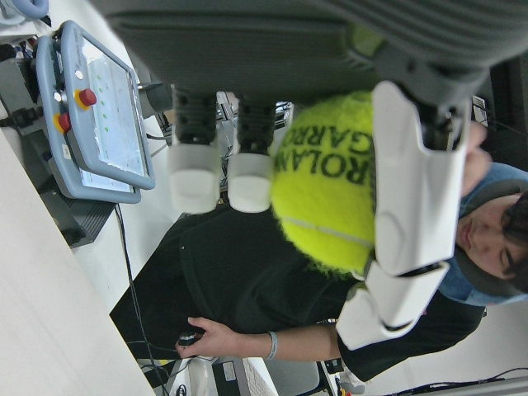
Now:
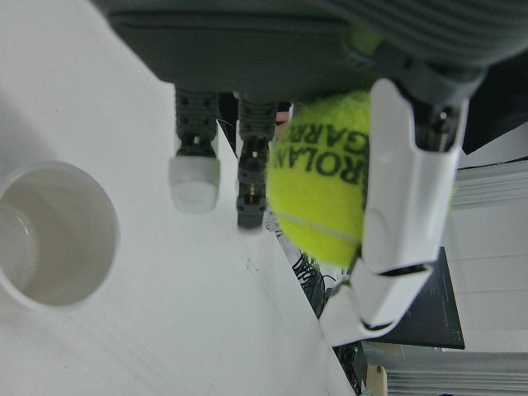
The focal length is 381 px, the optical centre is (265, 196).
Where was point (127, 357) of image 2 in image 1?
out of view
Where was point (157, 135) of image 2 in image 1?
[68, 364]
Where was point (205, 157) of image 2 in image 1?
moved
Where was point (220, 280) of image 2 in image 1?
out of view
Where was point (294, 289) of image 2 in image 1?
out of view
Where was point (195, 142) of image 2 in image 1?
moved
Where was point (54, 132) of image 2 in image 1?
out of view
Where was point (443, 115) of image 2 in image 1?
on the gripper
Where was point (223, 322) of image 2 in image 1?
out of view
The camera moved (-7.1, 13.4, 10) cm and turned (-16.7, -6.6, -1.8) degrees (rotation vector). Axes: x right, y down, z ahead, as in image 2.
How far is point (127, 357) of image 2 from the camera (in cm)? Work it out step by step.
Same point in image 1: out of view, so can't triangulate
Depth by eye ≈ 39.4 cm
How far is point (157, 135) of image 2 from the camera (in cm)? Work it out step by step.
Same point in image 1: (68, 364)
Lens distortion: small
Corrected for the turn = (68, 364) rotated by (16.7, 6.6, 1.8) degrees = (130, 234)
Parallax in y = 234 - 135 = 99 px
Pixels from centre = 234 - 196 = 38 px
Depth = (focal length × move down - pixels from centre × move ahead) / parallax = (381 × 13.4 - 38 × 10) / 99 = (5105.4 - 380) / 99 = 4725.4 / 99 = 47.7 cm
